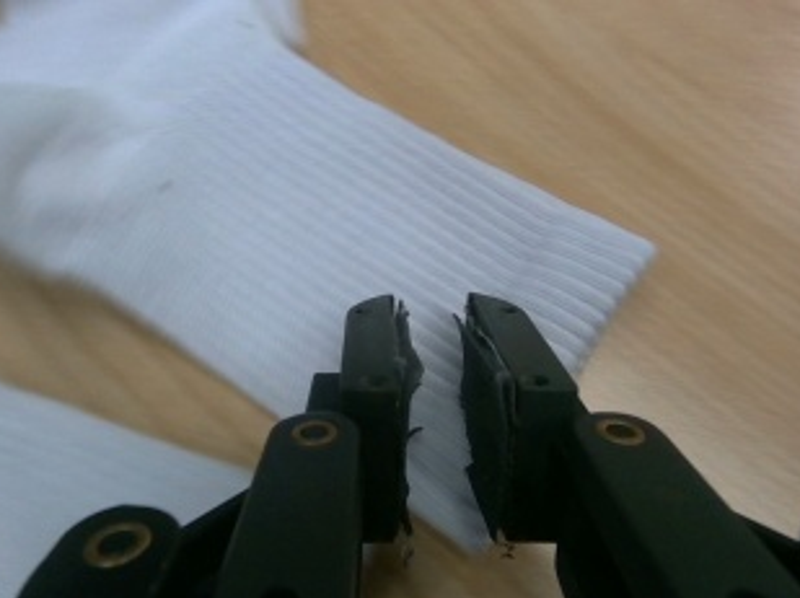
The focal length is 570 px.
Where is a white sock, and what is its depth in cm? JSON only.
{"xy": [182, 174], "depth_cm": 12.3}
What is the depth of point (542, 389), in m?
0.07
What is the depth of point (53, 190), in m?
0.12
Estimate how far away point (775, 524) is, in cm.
10.4
